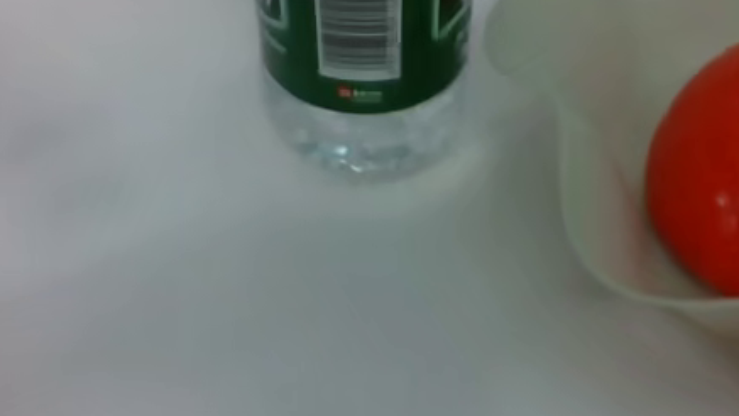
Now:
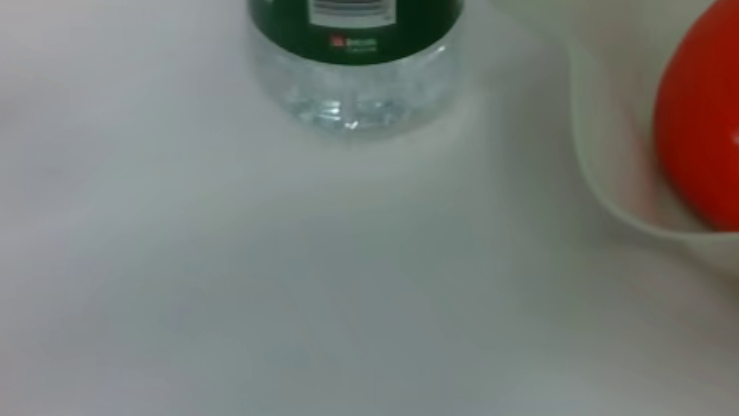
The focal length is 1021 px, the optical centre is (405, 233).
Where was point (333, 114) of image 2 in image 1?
[341, 156]
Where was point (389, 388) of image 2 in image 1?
out of view
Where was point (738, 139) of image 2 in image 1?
[721, 201]
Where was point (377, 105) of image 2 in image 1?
[383, 150]
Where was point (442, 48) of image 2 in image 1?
[446, 97]
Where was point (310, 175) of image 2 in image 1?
[316, 215]
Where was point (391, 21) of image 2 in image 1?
[396, 75]
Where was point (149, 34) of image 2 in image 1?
[169, 72]
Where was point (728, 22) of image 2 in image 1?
[716, 88]
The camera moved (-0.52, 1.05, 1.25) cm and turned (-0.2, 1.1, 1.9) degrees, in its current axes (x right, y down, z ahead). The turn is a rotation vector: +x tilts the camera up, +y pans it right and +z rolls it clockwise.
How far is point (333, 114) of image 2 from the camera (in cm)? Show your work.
In image 1: (341, 156)
Lens distortion: small
Without the rotation = (341, 156) rotated by (0.2, -1.1, -1.9) degrees = (319, 155)
Shift in y = 155 − 114 = 41 px
Pixels from centre = 155 − 233 = -78 px
Depth = (focal length × move down − pixels from centre × move ahead) / shift = (1021 × 1.05 − (-78) × 1.25) / 41 = (1072.05 − (-97.5)) / 41 = 1169.55 / 41 = 28.5 cm
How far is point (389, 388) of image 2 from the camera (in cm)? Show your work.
In image 1: out of view, so can't triangulate
Depth by eye ≈ 23.4 cm
